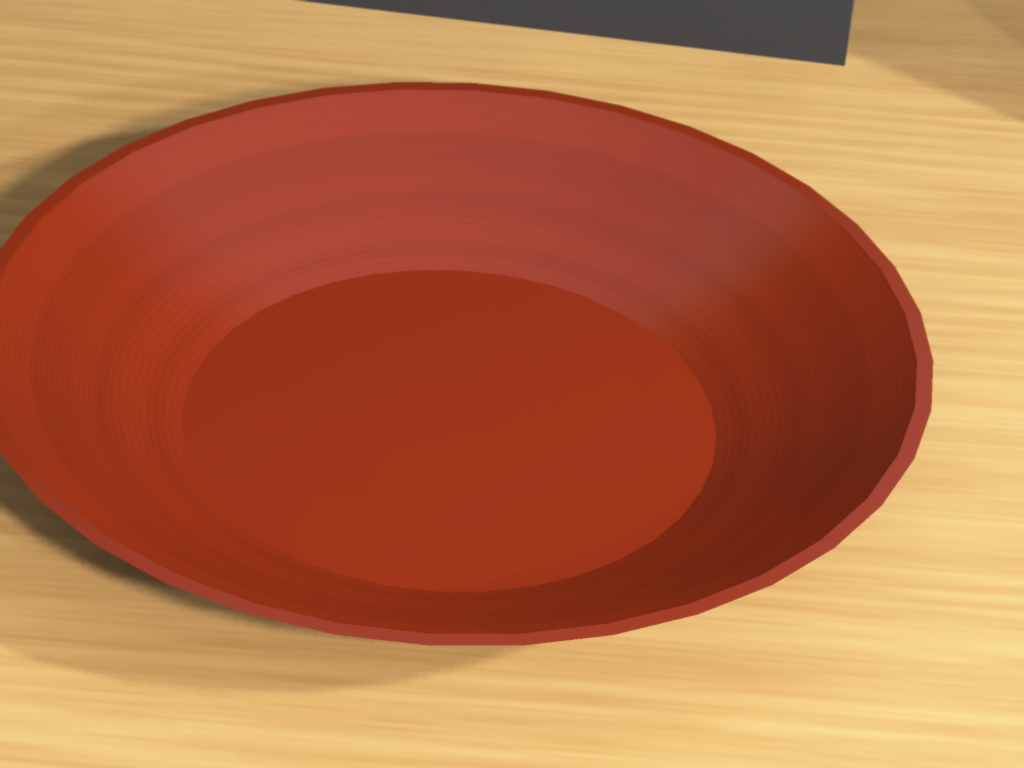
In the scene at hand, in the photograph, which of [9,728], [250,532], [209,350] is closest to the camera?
[9,728]

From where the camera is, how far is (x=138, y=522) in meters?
0.60

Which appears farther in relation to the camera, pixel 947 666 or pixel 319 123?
pixel 319 123

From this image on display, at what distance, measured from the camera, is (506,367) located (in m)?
0.67

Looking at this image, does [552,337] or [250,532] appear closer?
[250,532]

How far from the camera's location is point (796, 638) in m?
0.61

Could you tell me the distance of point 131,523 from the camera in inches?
23.66

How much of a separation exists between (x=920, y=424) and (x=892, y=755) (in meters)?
0.07

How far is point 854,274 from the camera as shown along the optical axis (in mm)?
666

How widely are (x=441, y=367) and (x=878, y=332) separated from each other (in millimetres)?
83

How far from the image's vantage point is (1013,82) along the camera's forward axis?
2.524 feet

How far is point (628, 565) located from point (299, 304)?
101mm

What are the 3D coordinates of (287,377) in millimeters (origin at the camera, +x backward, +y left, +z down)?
(-661, 43, -1)

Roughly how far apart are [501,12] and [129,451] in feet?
0.61

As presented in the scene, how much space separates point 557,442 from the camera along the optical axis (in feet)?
2.13

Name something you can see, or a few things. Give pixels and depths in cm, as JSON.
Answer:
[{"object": "plate", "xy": [455, 364], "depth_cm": 66.7}]

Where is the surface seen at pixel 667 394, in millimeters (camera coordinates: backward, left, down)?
(-662, -30, 2)

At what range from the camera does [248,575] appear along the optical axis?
1.965ft
